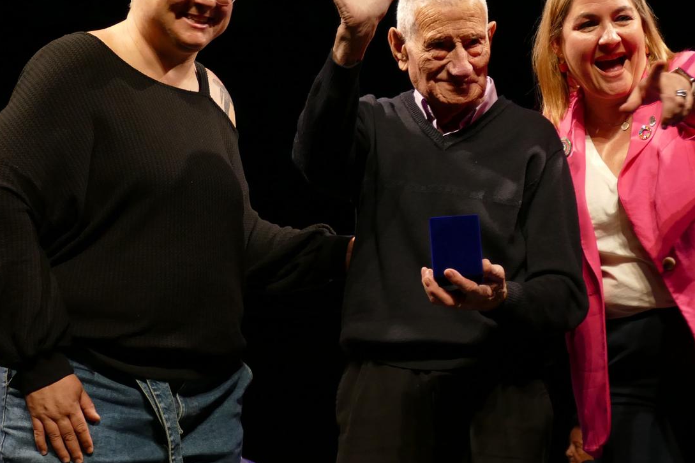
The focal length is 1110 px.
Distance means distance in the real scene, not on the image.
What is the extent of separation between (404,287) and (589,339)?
0.34 m

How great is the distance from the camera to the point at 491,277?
1535mm

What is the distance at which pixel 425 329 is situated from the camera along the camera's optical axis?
5.41 feet

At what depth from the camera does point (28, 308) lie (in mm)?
1505

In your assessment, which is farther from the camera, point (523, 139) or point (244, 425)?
point (244, 425)

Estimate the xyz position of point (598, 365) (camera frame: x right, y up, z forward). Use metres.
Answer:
(0.41, -0.22, 1.78)

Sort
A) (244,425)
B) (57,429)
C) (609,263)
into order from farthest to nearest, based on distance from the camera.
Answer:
(244,425)
(609,263)
(57,429)

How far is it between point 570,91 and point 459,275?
648 mm

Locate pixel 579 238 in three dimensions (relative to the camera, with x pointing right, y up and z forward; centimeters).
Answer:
(37, -1, 173)

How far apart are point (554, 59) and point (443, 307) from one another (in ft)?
1.89

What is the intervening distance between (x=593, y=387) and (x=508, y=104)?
483 millimetres

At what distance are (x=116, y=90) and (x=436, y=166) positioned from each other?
19.7 inches

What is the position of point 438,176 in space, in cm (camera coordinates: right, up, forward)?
(14, 9, 173)

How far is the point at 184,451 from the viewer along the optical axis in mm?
1639

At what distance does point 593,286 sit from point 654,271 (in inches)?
4.2

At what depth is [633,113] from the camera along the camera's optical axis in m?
1.88

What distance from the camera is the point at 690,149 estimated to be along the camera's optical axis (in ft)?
5.80

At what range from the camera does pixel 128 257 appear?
161cm

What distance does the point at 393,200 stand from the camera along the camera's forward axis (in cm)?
173

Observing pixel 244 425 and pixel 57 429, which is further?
pixel 244 425

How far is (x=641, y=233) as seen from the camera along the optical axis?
1.76 m

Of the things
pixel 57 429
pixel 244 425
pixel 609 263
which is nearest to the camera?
pixel 57 429

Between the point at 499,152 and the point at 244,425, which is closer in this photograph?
the point at 499,152
